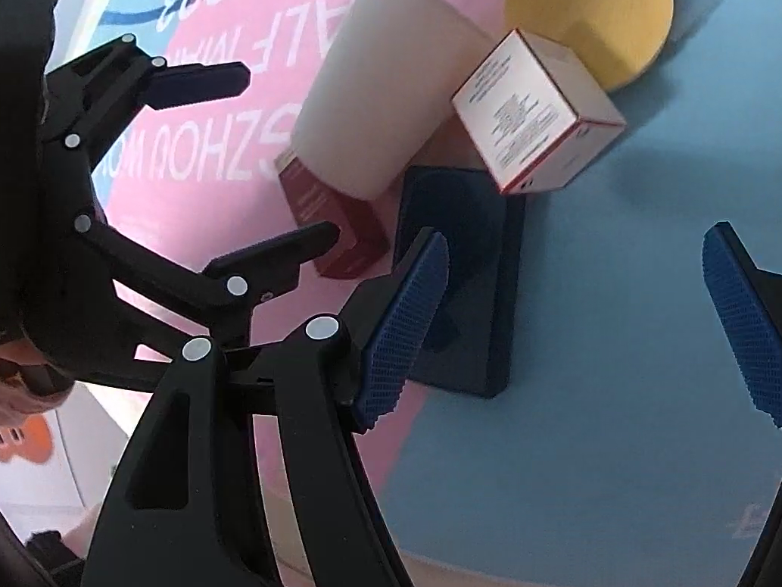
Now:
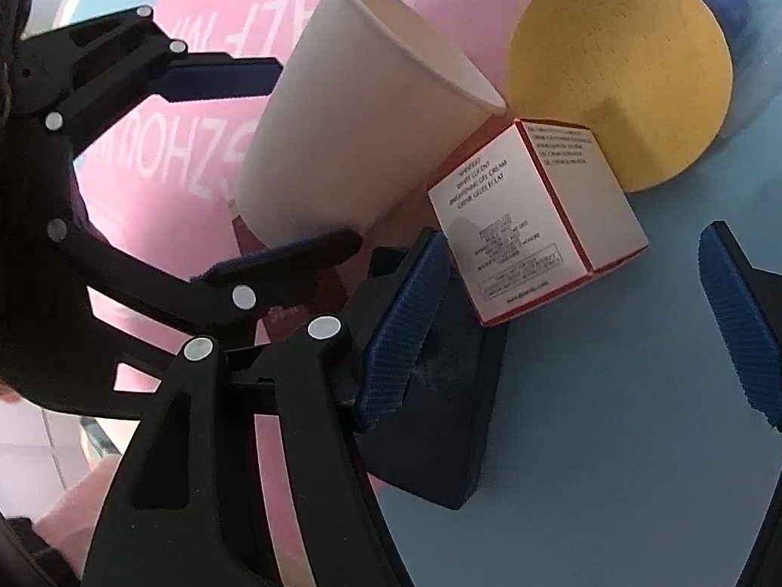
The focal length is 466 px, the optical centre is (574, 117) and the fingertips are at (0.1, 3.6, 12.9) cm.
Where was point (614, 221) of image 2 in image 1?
[595, 96]
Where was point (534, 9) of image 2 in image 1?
out of view
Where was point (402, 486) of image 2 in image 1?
[440, 383]
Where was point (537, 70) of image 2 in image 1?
[527, 13]
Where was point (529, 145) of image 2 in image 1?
[526, 42]
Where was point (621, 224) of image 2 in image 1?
[600, 104]
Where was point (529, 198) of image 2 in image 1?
[530, 77]
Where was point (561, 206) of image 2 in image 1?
[552, 78]
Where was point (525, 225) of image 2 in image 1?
[528, 97]
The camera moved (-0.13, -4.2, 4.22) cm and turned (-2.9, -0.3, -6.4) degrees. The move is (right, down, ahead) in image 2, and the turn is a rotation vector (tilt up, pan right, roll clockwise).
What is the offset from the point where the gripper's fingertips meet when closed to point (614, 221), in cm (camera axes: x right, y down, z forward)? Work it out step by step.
Match in image 1: (595, 96)
Lens distortion: small
Without the rotation = (595, 96) rotated by (2.9, 0.3, 6.4) degrees = (601, 75)
Disparity in y = 75 - 221 = -146 px
Pixels from centre = 75 - 117 = -42 px
Depth = (focal length · move down - pixels from centre · move ahead) / disparity = (466 · (-4.2) - (-42) · 4.22) / (-146) = (-1957.2 - (-177.24)) / (-146) = -1779.96 / (-146) = 12.2 cm
Right of the camera = (x - centre x) · depth / focal length = (614 - 574) · 12.2 / 466 = 1.0 cm
Down from the camera = (y - centre y) · depth / focal length = (221 - 117) · 12.2 / 466 = 2.7 cm
Offset = (right, down, depth) - fingertips = (1.0, 2.7, 12.2) - (0.1, 3.6, 12.9) = (0.9, -0.9, -0.7) cm
Between the fingers? maybe
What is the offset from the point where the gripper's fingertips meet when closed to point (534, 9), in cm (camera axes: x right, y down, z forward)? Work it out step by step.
Match in image 1: out of view, so can't triangulate
Estimated depth ≈ 15.2 cm
Right of the camera = (x - centre x) · depth / focal length = (534 - 574) · 15.2 / 466 = -1.3 cm
Down from the camera = (y - centre y) · depth / focal length = (9 - 117) · 15.2 / 466 = -3.5 cm
Offset = (right, down, depth) - fingertips = (-1.3, -3.5, 15.2) - (0.1, 3.6, 12.9) = (-1.4, -7.1, 2.3) cm
Between the fingers? no
